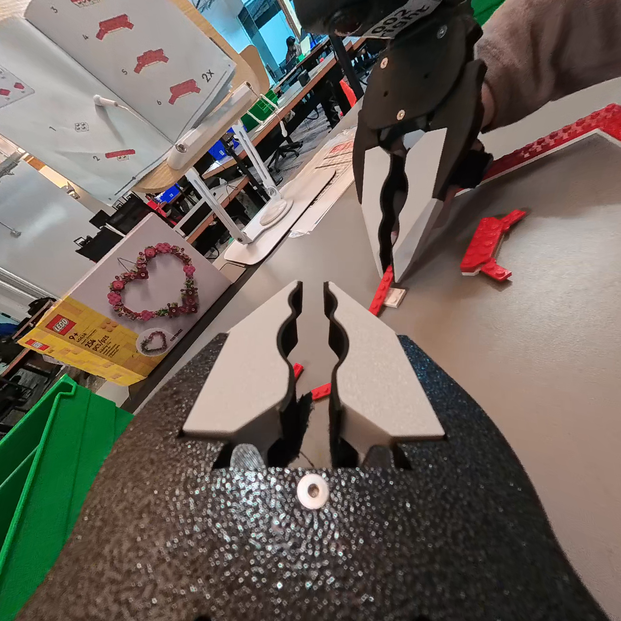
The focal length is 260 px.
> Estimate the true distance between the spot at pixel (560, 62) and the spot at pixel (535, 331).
0.178m
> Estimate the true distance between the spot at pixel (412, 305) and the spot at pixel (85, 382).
4.381m
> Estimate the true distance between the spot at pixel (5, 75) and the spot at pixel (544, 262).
0.482m
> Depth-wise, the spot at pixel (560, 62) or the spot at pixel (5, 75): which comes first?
The spot at pixel (560, 62)
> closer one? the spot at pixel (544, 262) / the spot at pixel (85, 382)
The spot at pixel (544, 262)
